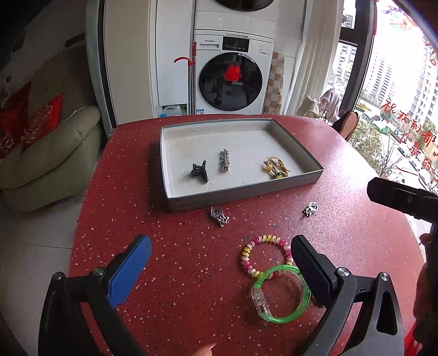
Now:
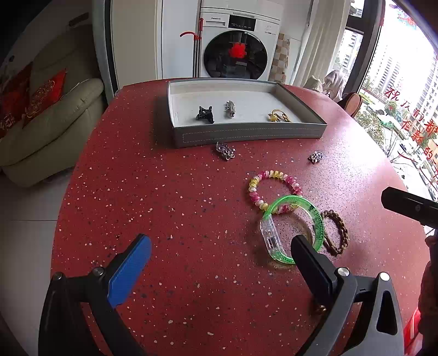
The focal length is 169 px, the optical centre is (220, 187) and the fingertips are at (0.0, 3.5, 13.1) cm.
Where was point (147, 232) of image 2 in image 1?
[152, 299]
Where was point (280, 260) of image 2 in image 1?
[268, 320]
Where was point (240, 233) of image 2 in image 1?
[234, 299]
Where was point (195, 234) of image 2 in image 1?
[194, 301]
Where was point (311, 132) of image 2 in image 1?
[307, 180]
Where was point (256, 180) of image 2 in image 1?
[248, 249]
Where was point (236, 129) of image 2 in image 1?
[230, 193]
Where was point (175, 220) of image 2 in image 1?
[176, 289]
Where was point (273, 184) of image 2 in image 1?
[266, 248]
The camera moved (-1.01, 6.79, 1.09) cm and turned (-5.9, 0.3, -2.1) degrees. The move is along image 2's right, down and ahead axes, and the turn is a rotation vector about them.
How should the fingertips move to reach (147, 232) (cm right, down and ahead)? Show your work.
Match in image 1: (152, 299)
Lens distortion: too large to triangulate
Depth ≈ 16.2 cm
Right of the camera ≈ -7.7 cm
Down from the camera ≈ 4.7 cm
Offset = (right, down, depth) - fingertips = (-7.7, 4.7, 16.2) - (0.0, 3.5, 13.1) = (-7.7, 1.2, 3.1) cm
Would closing now pinch that exact spot? no
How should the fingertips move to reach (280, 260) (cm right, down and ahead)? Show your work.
Match in image 1: (268, 320)
Lens distortion: too large to triangulate
Depth ≈ 14.8 cm
Right of the camera ≈ 5.8 cm
Down from the camera ≈ 7.2 cm
Offset = (right, down, depth) - fingertips = (5.8, 7.2, 14.8) - (0.0, 3.5, 13.1) = (5.8, 3.7, 1.7) cm
Would closing now pinch that exact spot? no
